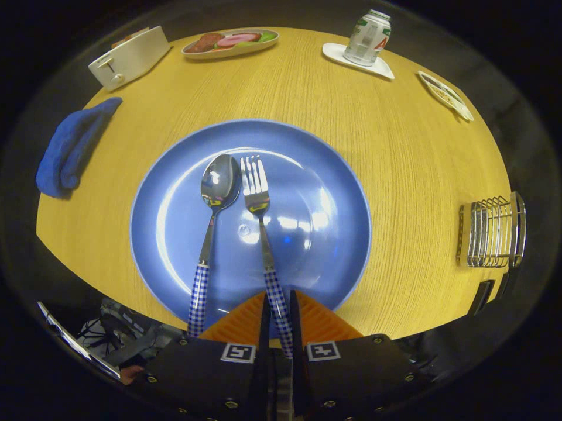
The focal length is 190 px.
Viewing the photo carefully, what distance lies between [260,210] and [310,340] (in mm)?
117

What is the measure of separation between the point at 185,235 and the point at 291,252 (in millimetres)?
95

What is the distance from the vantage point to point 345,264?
0.476ft

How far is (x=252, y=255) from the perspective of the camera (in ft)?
0.499

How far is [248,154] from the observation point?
18.3 cm

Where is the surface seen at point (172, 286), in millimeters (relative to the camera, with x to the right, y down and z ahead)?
(-96, 76, 138)

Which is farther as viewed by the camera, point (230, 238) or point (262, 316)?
point (230, 238)

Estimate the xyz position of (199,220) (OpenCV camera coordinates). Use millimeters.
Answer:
(-72, 10, 159)

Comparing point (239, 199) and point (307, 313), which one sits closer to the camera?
point (307, 313)

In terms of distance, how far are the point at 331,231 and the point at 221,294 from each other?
11.2 centimetres

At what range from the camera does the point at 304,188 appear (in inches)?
6.91

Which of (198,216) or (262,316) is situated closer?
(262,316)

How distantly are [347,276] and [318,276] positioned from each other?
0.024 metres

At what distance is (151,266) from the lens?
136 mm

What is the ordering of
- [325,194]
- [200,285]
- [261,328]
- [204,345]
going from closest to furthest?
[204,345] → [261,328] → [200,285] → [325,194]

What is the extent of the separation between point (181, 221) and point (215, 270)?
0.059m

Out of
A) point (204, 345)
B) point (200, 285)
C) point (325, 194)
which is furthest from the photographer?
point (325, 194)

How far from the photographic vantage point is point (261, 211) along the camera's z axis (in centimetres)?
15.9

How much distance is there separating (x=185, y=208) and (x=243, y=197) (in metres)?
0.057

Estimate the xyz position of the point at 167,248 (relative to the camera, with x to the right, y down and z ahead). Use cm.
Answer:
(-10.5, 3.9, 15.2)

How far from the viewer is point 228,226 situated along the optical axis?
0.517 ft

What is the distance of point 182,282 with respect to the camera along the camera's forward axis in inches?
5.67

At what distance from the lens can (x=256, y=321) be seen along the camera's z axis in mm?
94
